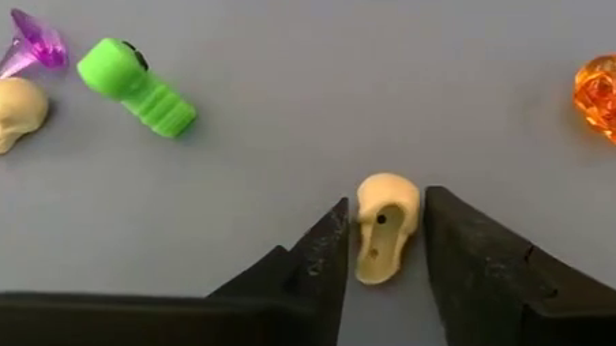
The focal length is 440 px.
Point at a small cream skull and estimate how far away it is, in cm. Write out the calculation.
Location: (10, 102)
Edge pixels: (0, 153), (16, 78)
Size in pixels = √((16 - 0)² + (153 - 78)²) = 77 px
True size ≈ 2.1 cm
Depth = focal length × true size / size in pixels = 440 × 2.1 / 77 = 12.0 cm
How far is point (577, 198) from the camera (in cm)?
10.0
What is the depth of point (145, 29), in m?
0.131
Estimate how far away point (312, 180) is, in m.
0.109
